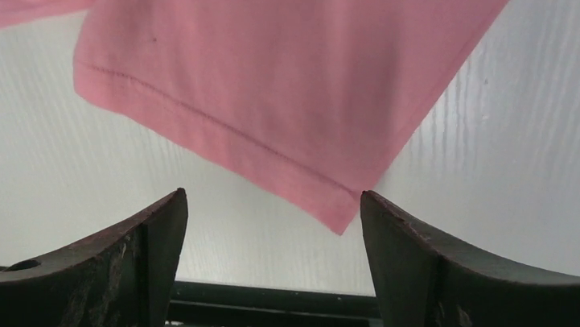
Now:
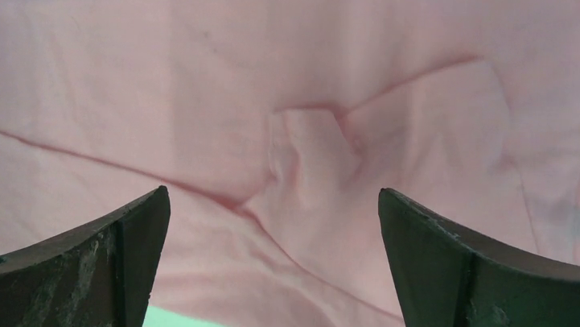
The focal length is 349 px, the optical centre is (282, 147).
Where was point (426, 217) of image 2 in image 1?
on the gripper
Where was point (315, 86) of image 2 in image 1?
out of view
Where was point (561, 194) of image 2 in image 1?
out of view
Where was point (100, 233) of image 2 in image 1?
on the gripper
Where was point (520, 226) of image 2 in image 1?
out of view
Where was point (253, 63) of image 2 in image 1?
out of view
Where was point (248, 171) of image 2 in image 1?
out of view
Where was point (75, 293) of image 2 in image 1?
on the gripper
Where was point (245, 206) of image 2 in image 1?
out of view
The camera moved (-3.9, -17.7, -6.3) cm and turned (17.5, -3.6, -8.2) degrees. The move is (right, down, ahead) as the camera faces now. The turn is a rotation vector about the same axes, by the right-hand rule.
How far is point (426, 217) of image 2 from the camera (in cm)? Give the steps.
Same point in image 1: it moves with the camera, so can't triangulate
Depth ≈ 10.7 cm
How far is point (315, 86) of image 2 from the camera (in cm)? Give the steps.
Same point in image 1: out of view, so can't triangulate
Depth ≈ 22.0 cm
